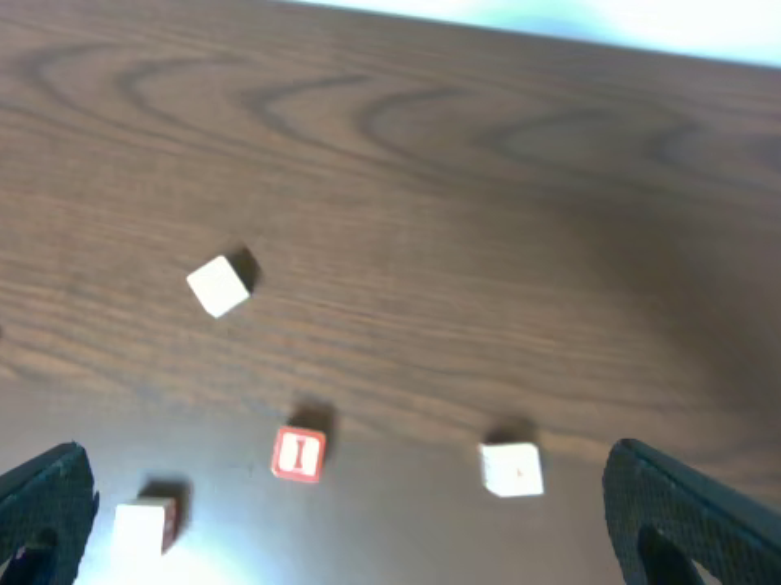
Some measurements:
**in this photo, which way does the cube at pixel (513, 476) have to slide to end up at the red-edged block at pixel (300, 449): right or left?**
left

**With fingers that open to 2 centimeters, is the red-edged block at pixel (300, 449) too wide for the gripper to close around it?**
Yes

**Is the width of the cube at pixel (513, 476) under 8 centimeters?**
Yes

